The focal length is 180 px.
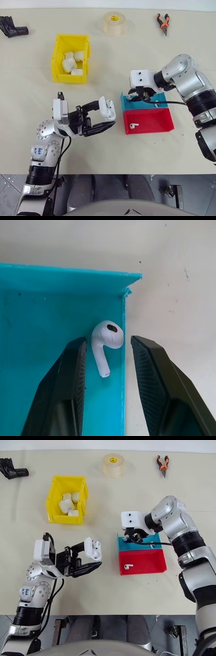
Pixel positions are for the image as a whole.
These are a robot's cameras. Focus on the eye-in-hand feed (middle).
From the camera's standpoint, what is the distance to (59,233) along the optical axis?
0.354 feet

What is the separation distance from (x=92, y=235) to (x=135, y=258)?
31 mm

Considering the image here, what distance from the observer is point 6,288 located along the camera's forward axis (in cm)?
10.0

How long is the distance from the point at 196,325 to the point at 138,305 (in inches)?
1.77

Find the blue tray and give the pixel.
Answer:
(27, 333)

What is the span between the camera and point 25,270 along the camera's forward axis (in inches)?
3.00

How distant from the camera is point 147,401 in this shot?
75mm

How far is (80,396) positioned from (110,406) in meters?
0.049

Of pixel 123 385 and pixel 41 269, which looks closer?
pixel 41 269

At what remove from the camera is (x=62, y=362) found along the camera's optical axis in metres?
0.070

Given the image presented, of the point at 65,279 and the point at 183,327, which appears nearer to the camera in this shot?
the point at 65,279

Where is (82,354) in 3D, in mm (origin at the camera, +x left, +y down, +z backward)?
(12, 13, -84)

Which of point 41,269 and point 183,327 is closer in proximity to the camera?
point 41,269

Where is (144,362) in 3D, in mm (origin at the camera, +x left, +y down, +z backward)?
(-16, 15, -79)

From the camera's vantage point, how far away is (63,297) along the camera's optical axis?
10.9cm

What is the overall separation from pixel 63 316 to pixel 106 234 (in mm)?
60

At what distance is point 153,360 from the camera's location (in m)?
0.072

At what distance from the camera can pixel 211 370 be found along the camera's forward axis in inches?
5.07
